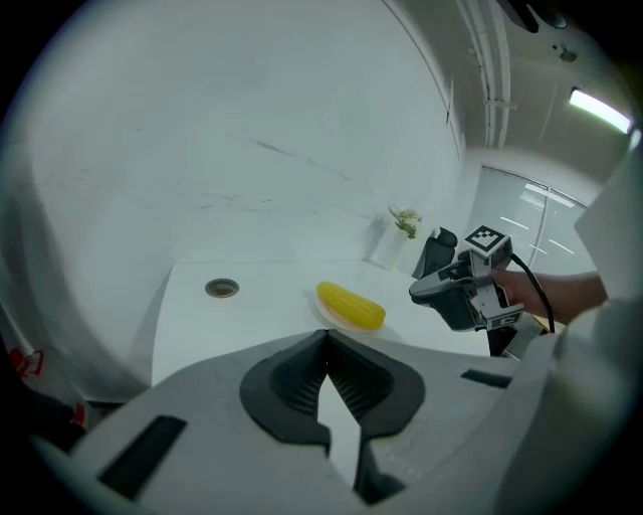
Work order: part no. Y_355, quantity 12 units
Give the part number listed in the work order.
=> Y_355
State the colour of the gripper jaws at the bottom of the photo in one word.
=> Black
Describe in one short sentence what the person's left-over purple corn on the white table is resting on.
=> The corn is yellow, not purple, and it rests on a small pale dish.
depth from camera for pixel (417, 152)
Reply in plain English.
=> In camera coordinates, pixel (417, 152) has a depth of 72.1 cm.
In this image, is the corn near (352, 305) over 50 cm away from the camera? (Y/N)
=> N
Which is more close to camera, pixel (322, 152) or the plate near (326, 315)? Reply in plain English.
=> In the depth comparison of pixel (322, 152) and the plate near (326, 315), the closer one is the plate near (326, 315).
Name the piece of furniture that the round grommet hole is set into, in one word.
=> Table
